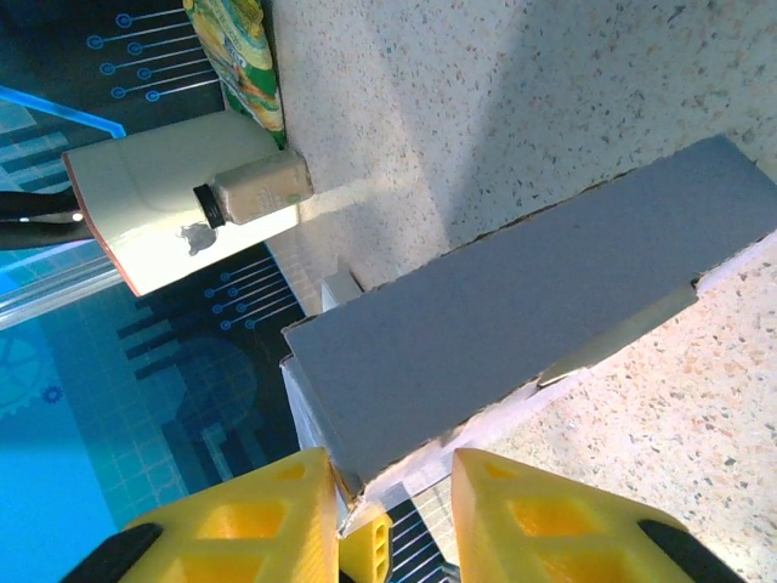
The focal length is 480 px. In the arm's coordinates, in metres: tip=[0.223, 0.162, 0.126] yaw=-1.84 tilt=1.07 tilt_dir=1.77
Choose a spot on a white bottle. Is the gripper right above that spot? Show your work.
White bottle: pixel (254, 188)
Where the gripper would land: (432, 451)
Offset right in the image: about -0.350 m
Offset up in the image: about -0.176 m, after correcting for the viewing angle (in raw pixels, the point is above the landing spot)
Image right, in the arm's axes = (cos(yaw), sin(yaw)) = (cos(-1.84), sin(-1.84)) = (-0.266, -0.964)
Image up, in the arm's axes = (-sin(yaw), cos(yaw)) = (0.964, -0.266)
Move = offset right * image right + offset up * image up = -0.350 * (-0.266, -0.964) + (-0.176) * (0.964, -0.266) = (-0.077, 0.384) m
Target = tip + move = (0.223, 0.162) + (-0.077, 0.384) = (0.146, 0.546) m
Distance to move = sqrt((-0.077)^2 + 0.384^2) = 0.392 m
Lined up (within 0.02 m)? 0.392 >= 0.02, so no
